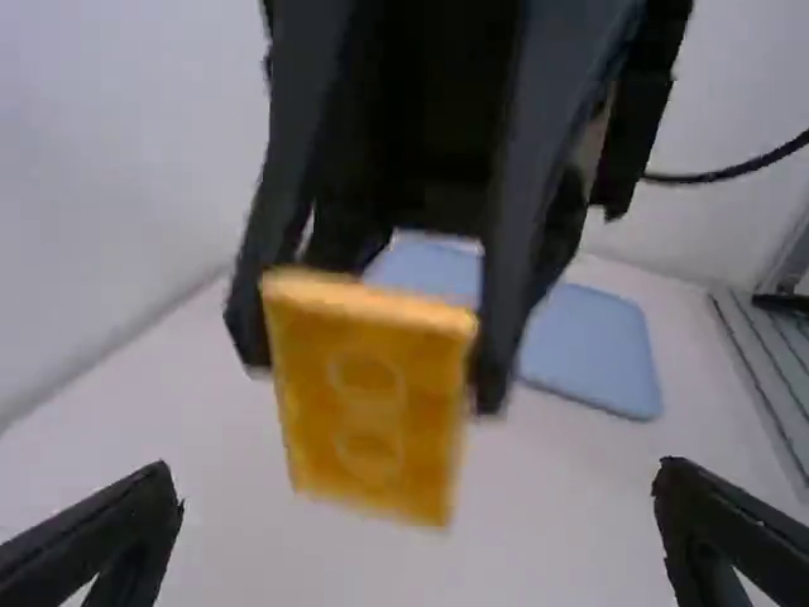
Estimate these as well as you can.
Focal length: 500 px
[request] Up or down, and how much, to bring the fingers in line with the yellow block in the wrist camera picture, in m? Format: JSON Use signs: + is up.
[reply] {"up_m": 0.026}
[request] Measure the sideways offset of the yellow block from the jaws. (in m) Format: JSON Positive means right.
[reply] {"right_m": -0.008}
